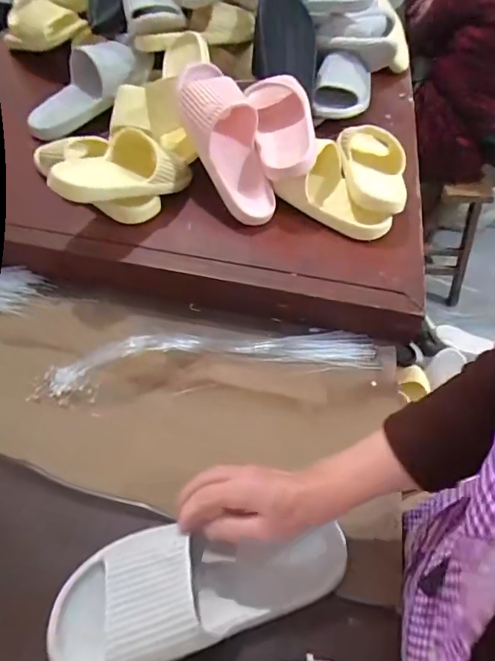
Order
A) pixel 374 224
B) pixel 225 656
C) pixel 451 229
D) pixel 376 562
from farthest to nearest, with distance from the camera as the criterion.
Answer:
pixel 451 229 > pixel 374 224 > pixel 376 562 > pixel 225 656

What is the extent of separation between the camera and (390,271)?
63.7 cm

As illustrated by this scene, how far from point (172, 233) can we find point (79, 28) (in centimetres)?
53.7

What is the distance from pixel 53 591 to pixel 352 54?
953 millimetres

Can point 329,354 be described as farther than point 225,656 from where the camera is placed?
Yes

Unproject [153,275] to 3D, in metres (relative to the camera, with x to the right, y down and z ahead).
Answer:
(-0.130, -0.076, 0.627)

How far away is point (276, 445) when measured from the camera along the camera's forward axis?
0.551 metres

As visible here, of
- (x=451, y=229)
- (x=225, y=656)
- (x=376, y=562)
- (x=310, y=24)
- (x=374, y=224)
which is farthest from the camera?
(x=451, y=229)

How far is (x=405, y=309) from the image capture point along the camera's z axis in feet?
1.948

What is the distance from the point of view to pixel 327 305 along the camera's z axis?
0.607 meters

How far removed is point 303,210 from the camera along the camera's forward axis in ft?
2.260

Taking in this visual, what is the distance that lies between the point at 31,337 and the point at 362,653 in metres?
0.530

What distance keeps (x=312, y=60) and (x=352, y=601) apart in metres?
0.895

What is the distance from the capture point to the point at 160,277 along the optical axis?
627 millimetres

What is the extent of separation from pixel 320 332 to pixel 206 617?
0.369 meters

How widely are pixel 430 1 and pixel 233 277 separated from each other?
131.0cm

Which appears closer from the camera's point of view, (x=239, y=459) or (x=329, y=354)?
(x=239, y=459)

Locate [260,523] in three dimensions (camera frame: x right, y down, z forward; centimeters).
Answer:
(1.1, 16.7, 39.0)

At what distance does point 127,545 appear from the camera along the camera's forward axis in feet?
1.394

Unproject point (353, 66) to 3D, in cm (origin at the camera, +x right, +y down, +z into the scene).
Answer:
(20.7, -51.3, 87.7)

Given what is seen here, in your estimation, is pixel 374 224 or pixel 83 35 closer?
pixel 374 224

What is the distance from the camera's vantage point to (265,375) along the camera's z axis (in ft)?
1.926

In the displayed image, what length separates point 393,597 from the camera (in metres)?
0.433
